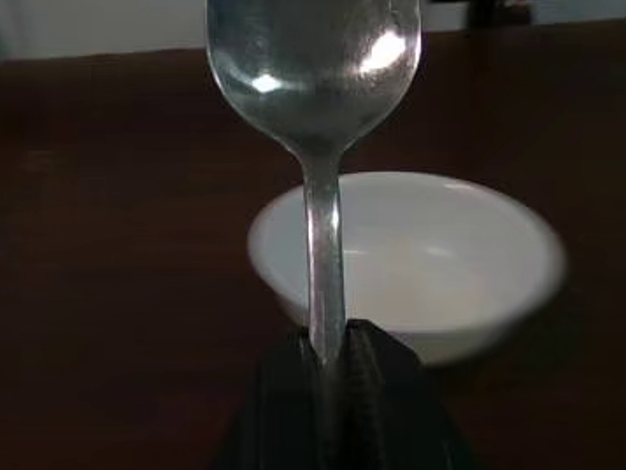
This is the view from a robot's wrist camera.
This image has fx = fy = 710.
> Depth of pixel (46, 281) from the viewer?
It's 0.396 m away.
> Which of these is closer to the viewer: pixel (467, 395) or pixel (346, 23)?
Pixel (346, 23), by the look of it.
> Pixel (402, 88) is less than 0.08 m from camera, true? (Y/N)
N
> Say the depth of pixel (376, 85).
That's 0.122 m.
